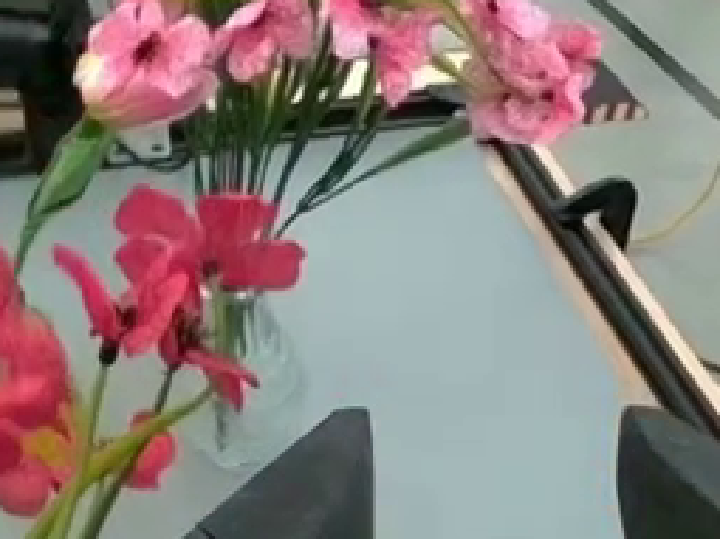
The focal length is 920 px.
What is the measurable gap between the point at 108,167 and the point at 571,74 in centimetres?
53.2

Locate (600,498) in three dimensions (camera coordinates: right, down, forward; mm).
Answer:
(139, 132, 516)

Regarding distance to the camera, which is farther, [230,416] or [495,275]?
[495,275]

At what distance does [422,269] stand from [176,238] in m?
0.51

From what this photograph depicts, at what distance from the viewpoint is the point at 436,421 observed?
1.842ft

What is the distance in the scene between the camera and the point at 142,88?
0.947 ft

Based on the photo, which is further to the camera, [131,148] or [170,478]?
[131,148]

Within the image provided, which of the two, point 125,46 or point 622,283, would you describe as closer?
point 125,46

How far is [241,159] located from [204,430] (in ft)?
0.80

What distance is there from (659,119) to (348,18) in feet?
8.15

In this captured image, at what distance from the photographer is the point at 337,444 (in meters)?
0.09

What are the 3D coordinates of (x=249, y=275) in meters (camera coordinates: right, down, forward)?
(-0.022, 0.001, 0.188)

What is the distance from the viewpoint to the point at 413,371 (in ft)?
1.96

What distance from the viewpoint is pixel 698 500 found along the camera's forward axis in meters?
0.08

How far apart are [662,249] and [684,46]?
1.14m

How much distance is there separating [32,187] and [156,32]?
1.609 feet

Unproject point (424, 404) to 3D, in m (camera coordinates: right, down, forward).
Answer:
(0.041, 0.085, 0.572)

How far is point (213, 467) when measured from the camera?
0.53m

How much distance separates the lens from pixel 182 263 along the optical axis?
0.17m

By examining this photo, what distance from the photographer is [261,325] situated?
1.585 ft

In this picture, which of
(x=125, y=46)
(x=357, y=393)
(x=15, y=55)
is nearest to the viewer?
(x=125, y=46)

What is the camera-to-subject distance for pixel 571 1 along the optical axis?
10.505 ft

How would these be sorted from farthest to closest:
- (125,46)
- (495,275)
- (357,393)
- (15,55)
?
(495,275) → (357,393) → (15,55) → (125,46)
